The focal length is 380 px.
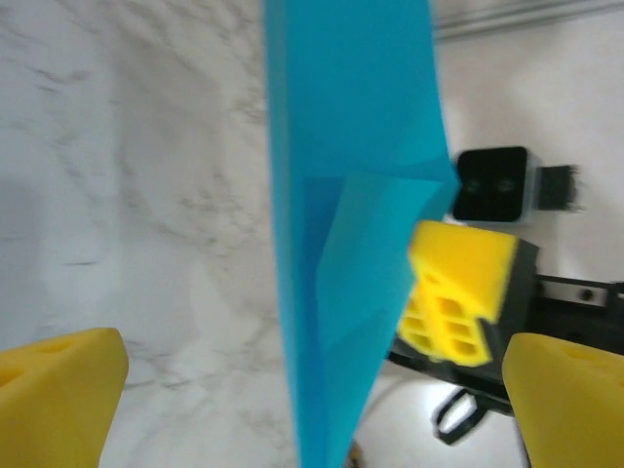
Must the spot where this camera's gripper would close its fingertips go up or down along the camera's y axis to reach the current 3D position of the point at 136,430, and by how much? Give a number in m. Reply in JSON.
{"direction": "down", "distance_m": 0.089}

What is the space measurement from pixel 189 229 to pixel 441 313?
0.657 feet

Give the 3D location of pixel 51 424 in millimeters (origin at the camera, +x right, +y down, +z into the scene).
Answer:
(-48, 35, 69)

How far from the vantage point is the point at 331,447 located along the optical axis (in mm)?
106

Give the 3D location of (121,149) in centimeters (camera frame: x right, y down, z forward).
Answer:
(-11.2, -4.9, 22.4)

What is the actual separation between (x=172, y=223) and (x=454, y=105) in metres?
0.608

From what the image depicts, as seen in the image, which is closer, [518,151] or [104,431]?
[104,431]

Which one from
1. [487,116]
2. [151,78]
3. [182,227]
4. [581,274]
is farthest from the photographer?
[487,116]

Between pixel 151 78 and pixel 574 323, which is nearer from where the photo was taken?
pixel 574 323

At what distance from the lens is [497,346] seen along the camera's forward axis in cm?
13.6

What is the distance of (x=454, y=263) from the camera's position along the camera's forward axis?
0.434ft

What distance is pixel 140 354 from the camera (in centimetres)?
23.2

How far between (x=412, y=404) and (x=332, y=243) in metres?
0.707

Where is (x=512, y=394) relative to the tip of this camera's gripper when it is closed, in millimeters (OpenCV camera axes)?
(47, 9, -5)

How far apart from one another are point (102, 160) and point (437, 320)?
7.55 inches

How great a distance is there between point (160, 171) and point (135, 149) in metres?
0.025

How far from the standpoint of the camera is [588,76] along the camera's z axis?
62.9 centimetres

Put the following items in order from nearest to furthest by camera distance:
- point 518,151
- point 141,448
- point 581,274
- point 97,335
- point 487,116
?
point 97,335 < point 518,151 < point 141,448 < point 581,274 < point 487,116

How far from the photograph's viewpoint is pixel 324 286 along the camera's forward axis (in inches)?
4.02

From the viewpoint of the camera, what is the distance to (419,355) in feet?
0.564

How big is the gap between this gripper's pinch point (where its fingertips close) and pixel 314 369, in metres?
0.010

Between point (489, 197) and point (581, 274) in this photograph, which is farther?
point (581, 274)

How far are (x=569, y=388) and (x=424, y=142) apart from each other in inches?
3.98

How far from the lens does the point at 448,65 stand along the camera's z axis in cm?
70.5

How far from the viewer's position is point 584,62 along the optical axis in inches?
24.87

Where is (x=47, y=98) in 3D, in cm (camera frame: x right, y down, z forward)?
(-12.7, -6.4, 18.2)

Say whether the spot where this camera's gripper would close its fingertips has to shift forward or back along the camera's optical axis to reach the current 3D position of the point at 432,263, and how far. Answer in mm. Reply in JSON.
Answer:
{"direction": "forward", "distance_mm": 37}
